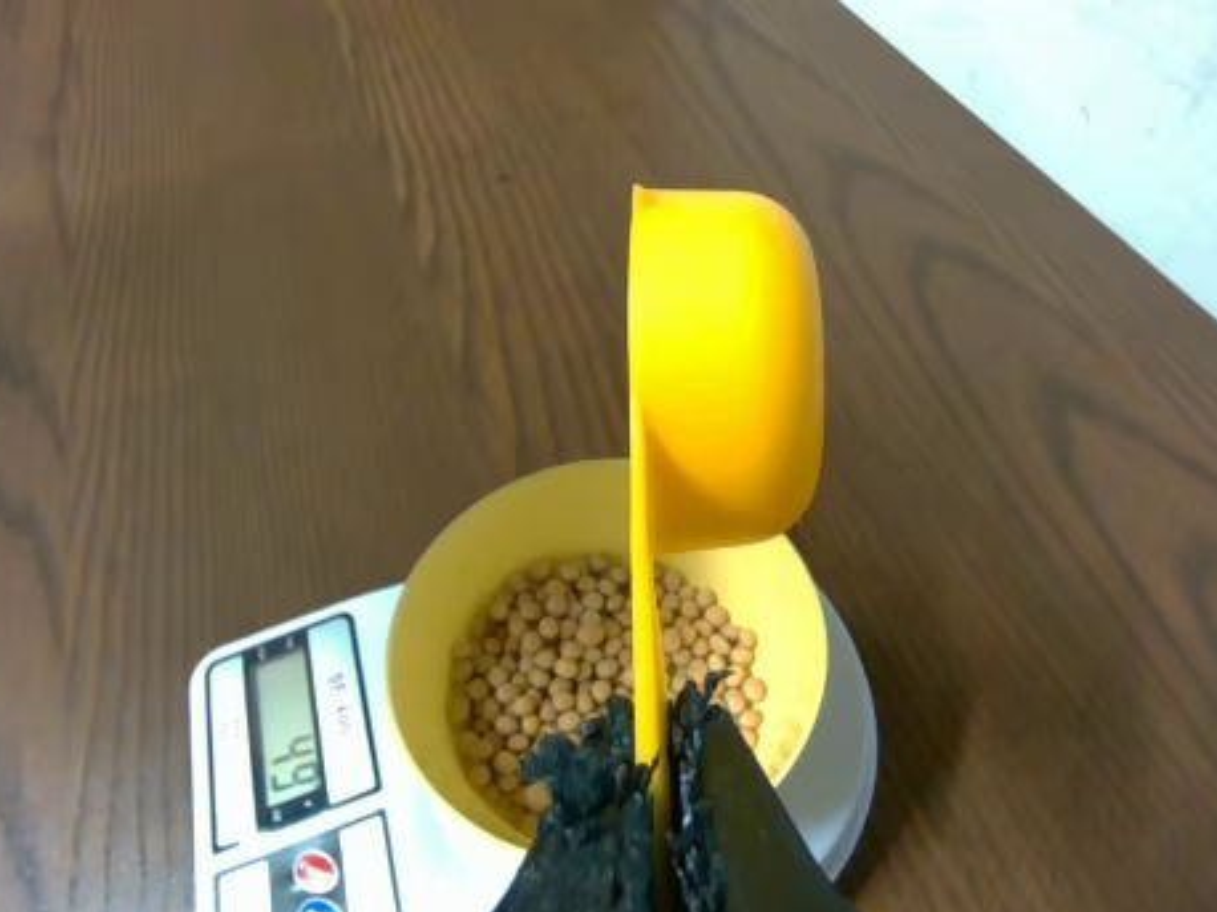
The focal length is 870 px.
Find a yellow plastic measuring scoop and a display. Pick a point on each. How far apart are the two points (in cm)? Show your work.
Yellow plastic measuring scoop: at (729, 354), depth ~ 12.6 cm
Display: at (290, 775), depth ~ 28.0 cm
Offset in the image plane ~ 17.1 cm
Depth offset = 28.0 - 12.6 = 15.4 cm
Distance = sqrt(offset in the image plane**2 + depth offset**2) = sqrt(17.1**2 + 15.4**2) = 23.0 cm
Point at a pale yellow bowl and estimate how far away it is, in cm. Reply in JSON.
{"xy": [551, 517], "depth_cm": 27.7}
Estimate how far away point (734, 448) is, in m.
0.13
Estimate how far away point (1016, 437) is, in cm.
37.9
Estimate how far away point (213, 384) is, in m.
0.41
